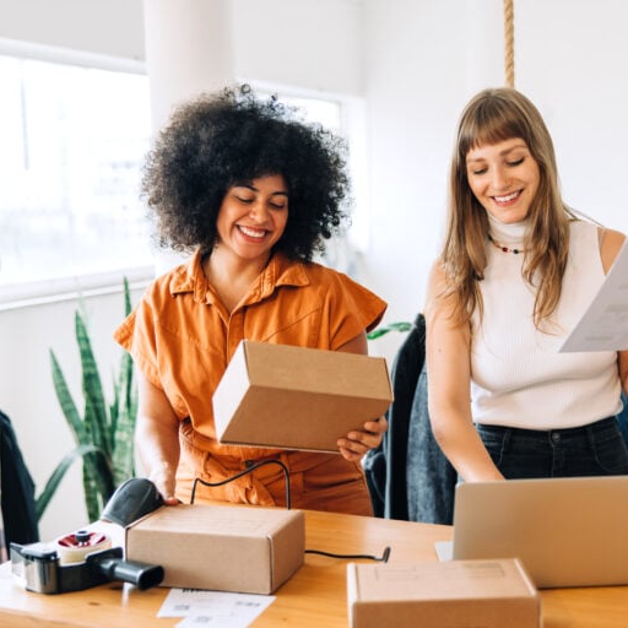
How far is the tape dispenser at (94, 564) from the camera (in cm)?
145.6
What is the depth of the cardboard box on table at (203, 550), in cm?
143.7
